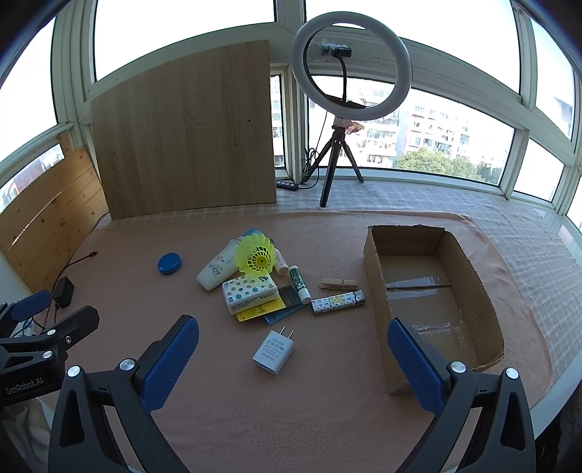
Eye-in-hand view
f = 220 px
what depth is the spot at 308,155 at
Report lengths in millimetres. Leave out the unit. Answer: 532
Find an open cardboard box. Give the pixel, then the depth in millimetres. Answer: 433,240, 348 mm
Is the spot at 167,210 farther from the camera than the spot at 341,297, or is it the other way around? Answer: spot at 167,210
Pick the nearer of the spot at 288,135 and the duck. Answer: no duck in this image
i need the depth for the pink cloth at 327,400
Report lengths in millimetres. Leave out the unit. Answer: 213
